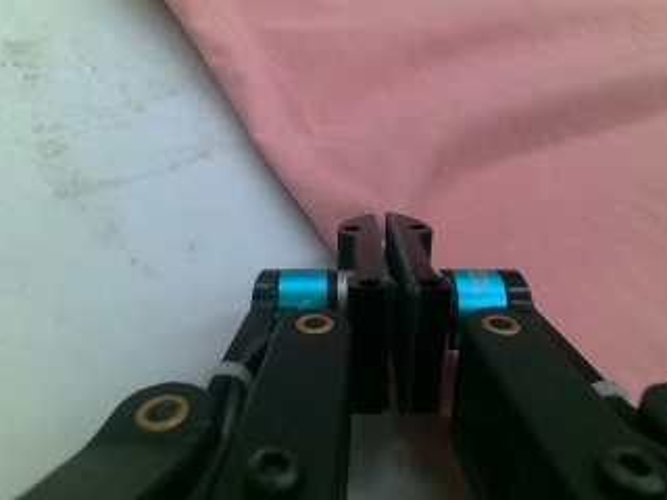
- Now determine: the white sheet at (55, 209) or pixel (347, 344), which is farther from the camera? Tell me briefly.
- The white sheet at (55, 209).
- Now determine: pixel (236, 176) or pixel (442, 465), which is farther from the camera? Tell me briefly.
- Pixel (236, 176).
- Now determine: pixel (28, 396) or pixel (159, 259), which is farther from the camera? Tell me briefly.
- Pixel (159, 259).
- What's the distance from my viewpoint to pixel (357, 232)? Tell me briefly.
- It's about 9.7 cm away.
- the depth at pixel (23, 238)? Tell me briefly.
- About 11.0 cm from the camera.
- Distance between the white sheet at (55, 209) and pixel (347, 344) please
Tell me briefly.
- Best guess: 9.0 cm.
- What's the spatial distance between pixel (357, 232) and pixel (442, 465)? Tell me briefly.
- Estimated: 5.2 cm.
